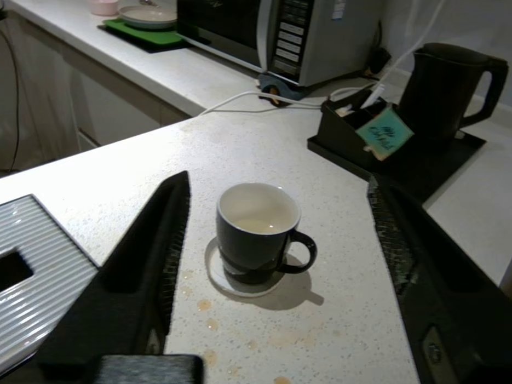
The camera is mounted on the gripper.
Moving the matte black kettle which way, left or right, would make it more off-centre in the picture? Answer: right
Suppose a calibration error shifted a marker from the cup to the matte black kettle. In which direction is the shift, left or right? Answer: right
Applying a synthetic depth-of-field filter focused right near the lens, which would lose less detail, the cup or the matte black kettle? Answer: the cup
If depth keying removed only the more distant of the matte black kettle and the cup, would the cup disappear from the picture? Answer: no
